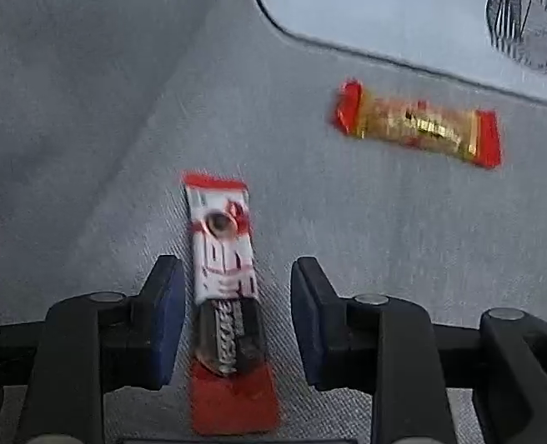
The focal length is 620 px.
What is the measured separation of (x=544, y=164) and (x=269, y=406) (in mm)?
168

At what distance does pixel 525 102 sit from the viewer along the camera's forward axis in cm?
28.7

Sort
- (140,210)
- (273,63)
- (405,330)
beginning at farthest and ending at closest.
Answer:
(273,63) > (140,210) > (405,330)

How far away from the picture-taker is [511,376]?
0.267 feet

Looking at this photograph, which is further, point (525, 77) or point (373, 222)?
point (525, 77)

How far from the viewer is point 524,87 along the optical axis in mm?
292

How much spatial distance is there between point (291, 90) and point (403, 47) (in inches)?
2.80

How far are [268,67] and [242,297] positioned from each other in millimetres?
124

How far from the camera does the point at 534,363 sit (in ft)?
0.271

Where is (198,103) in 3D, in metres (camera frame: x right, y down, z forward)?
(-0.028, -0.044, 0.229)

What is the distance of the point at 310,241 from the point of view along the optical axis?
217mm

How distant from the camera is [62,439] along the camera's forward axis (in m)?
0.064

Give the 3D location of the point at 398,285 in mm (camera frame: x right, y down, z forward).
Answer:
(42, 22, 208)

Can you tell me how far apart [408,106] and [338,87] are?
0.034m

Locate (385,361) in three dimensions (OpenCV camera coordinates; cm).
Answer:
(1.6, 2.0, 8.7)

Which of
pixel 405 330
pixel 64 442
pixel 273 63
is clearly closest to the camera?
pixel 64 442

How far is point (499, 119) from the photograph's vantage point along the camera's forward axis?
274 millimetres

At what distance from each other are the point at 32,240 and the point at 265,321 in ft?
0.248

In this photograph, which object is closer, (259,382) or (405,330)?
(405,330)

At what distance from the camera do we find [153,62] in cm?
19.0

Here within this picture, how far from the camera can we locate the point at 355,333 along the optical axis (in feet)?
0.349

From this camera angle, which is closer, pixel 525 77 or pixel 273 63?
pixel 273 63

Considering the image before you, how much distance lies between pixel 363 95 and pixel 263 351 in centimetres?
13.2
